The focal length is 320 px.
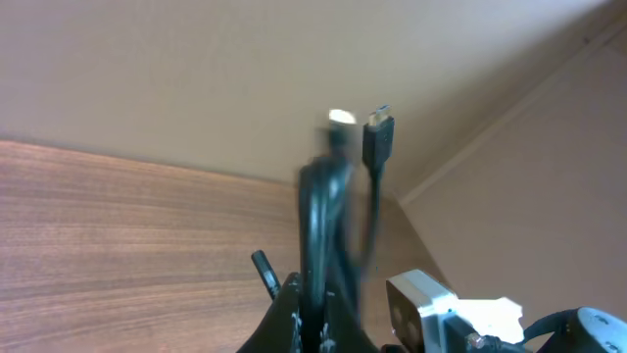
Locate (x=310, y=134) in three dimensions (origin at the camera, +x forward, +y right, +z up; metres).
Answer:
(0.664, -0.008, 0.089)

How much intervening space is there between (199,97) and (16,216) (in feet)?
0.920

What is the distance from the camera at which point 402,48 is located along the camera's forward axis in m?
0.577

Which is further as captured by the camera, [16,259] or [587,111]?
[587,111]

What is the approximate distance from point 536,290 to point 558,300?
45 mm

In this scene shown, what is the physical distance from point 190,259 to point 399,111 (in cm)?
51.8

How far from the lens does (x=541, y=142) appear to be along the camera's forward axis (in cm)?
79.5

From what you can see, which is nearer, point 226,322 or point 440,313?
point 440,313

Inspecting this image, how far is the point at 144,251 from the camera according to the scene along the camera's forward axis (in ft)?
1.485

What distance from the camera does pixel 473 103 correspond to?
78.7 centimetres

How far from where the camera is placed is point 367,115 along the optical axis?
0.683m

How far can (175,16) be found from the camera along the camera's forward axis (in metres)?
0.403

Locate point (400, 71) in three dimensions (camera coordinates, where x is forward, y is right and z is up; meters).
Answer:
(0.617, 0.168, 0.207)

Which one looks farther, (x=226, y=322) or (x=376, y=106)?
(x=376, y=106)

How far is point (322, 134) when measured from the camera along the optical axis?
0.678 m

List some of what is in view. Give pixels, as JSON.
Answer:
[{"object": "plug", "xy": [377, 139]}, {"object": "cord", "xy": [315, 226]}]

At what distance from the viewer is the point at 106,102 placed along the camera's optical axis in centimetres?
45.8

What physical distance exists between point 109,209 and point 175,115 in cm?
17.4
